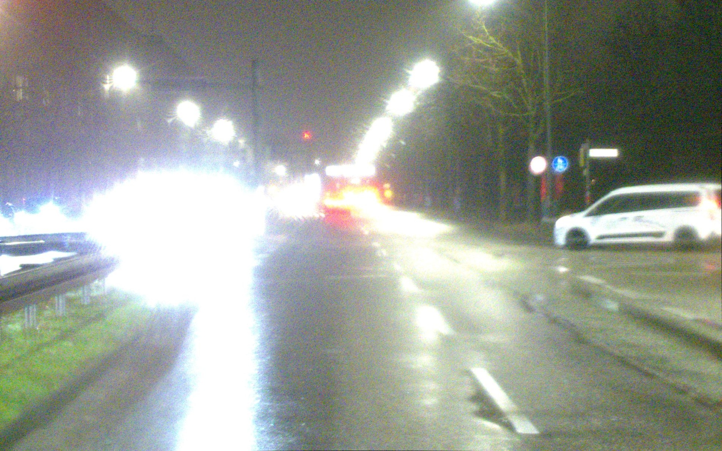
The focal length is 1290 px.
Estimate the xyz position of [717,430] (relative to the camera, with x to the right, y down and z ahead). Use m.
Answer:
(2.40, 1.39, 8.61)

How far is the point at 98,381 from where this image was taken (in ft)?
33.7

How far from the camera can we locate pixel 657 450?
7.92m

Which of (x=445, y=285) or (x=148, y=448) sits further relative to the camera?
(x=445, y=285)

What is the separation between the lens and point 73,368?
407 inches

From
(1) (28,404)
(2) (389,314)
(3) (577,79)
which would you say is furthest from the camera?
(3) (577,79)

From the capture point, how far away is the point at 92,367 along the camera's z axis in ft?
34.9

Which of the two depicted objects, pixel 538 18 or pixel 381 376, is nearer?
pixel 381 376

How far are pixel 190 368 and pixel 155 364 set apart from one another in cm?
68

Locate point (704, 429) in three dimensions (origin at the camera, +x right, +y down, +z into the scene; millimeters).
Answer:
(2366, 1416, 8828)

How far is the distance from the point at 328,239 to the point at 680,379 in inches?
1245

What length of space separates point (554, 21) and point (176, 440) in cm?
4811

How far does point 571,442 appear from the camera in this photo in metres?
8.23

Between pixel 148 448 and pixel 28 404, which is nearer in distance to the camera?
pixel 148 448

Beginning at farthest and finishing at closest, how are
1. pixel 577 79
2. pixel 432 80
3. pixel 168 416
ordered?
pixel 432 80
pixel 577 79
pixel 168 416

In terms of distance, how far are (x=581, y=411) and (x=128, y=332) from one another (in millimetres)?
5182

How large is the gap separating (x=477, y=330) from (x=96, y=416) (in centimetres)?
656

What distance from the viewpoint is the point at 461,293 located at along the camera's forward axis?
19.7 m

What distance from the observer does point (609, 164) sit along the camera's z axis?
45.9 meters

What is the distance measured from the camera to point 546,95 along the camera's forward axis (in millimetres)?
52771

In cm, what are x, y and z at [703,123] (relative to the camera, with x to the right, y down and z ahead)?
(1904, -534, 7122)

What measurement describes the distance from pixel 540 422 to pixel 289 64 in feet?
111

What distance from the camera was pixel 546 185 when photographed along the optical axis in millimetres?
52873
